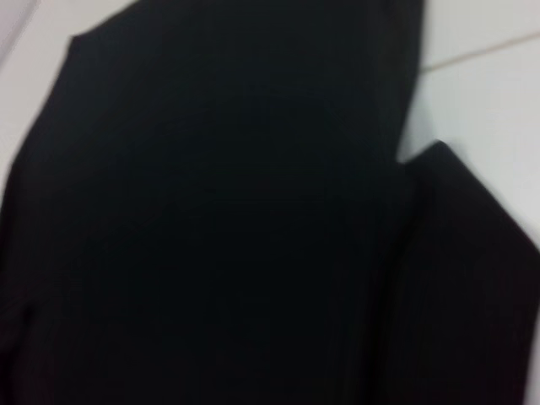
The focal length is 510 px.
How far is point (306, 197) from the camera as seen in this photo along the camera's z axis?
0.348 m

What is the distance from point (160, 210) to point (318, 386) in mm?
218

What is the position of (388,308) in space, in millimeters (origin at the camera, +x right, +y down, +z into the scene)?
(62, 57, 279)

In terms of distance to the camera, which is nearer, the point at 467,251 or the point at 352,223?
the point at 467,251

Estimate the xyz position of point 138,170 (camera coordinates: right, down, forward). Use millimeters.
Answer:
(-130, -33, 488)

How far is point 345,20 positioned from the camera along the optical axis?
42.4cm

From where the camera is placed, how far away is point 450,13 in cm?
36.4

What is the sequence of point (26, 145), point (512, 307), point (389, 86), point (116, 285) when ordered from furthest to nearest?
point (26, 145) → point (116, 285) → point (389, 86) → point (512, 307)

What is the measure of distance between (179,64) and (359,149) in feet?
0.930

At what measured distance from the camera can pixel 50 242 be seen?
1.656 ft

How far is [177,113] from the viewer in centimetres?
50.2

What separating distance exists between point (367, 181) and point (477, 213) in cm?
7.2

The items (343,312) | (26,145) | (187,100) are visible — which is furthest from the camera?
(26,145)

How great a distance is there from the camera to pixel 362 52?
0.392 m

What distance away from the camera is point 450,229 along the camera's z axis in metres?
0.282

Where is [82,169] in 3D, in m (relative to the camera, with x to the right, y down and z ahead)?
(-0.206, -0.038, 0.550)

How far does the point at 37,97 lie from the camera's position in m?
0.747

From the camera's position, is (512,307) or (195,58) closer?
(512,307)

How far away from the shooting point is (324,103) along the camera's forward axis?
388mm

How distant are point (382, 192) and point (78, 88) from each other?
496mm

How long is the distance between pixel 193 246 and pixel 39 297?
0.175 meters

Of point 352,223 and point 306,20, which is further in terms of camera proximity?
point 306,20

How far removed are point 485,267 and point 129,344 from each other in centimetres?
24.8
